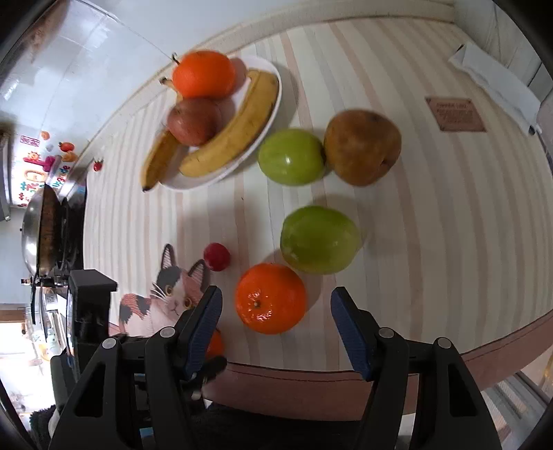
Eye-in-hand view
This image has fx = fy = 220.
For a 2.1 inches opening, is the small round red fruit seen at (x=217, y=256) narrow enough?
Yep
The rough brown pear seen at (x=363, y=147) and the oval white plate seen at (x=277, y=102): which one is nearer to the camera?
The rough brown pear
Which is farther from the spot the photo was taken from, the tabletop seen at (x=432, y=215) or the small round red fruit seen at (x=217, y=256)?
The small round red fruit
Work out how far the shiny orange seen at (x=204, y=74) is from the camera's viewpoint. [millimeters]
191 millimeters
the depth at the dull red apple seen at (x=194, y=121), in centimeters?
20.1 centimeters
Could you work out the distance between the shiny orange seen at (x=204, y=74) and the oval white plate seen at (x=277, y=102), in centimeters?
10.1 centimeters
